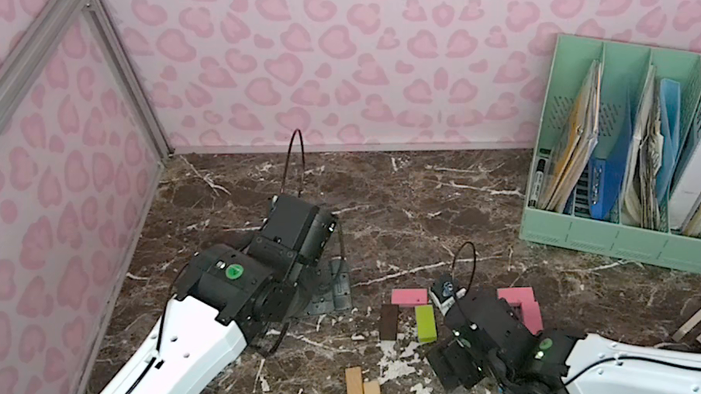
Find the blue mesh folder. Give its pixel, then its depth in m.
(606, 178), 1.172 m
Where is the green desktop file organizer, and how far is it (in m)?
(636, 151), 0.932 m
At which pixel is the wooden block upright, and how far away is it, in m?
(353, 378), 0.906 m
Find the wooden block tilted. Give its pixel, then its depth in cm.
(372, 393), 89.4 cm
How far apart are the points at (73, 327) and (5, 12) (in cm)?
50.5
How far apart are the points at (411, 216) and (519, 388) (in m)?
0.536
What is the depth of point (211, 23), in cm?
105.5
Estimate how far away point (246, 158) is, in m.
1.234
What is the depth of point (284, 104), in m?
1.194
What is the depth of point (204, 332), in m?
0.473
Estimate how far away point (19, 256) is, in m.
0.842
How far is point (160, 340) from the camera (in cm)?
46.9
